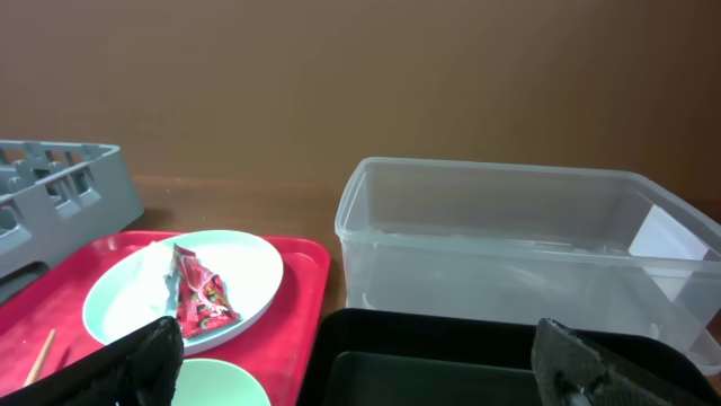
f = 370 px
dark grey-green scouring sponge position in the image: not in this picture
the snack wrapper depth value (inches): 14.2
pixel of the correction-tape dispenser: not in frame
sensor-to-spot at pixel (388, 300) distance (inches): 12.9
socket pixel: not in the image
